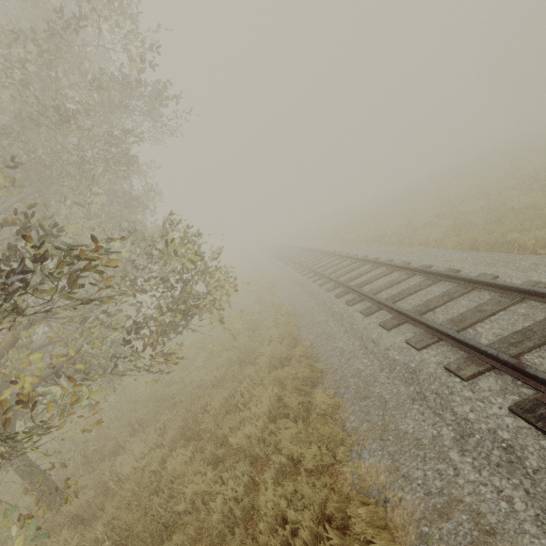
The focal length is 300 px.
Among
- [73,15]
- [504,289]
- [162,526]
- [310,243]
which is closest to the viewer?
[162,526]

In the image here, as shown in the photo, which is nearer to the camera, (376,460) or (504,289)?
(376,460)

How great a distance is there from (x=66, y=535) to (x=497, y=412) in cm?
657

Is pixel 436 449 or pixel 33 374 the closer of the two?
pixel 436 449

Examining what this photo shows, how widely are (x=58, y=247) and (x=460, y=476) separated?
14.8 feet

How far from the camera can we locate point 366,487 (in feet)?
11.9

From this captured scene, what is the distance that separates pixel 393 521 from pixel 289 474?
1.94 meters

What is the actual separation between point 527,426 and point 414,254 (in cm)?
820

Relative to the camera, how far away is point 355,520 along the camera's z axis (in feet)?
10.1

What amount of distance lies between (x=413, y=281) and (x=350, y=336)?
2529 millimetres

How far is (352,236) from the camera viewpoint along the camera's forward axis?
66.0 feet

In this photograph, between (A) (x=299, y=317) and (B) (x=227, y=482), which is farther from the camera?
(A) (x=299, y=317)

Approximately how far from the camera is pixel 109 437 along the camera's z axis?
7578mm

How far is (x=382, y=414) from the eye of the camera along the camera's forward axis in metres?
4.29

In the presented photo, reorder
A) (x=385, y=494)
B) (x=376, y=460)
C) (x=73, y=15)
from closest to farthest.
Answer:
1. (x=385, y=494)
2. (x=376, y=460)
3. (x=73, y=15)

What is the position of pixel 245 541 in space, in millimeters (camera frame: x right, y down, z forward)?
(-323, 3115, 3388)

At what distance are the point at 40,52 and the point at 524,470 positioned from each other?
10.6m

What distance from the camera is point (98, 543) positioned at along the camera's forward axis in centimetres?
478

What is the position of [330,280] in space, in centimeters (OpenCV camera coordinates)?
(217, 29, 1142)

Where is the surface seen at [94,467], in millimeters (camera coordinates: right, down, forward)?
(-4443, 4846, 7242)

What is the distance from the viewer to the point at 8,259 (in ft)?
12.3

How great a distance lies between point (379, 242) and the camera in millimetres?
15439
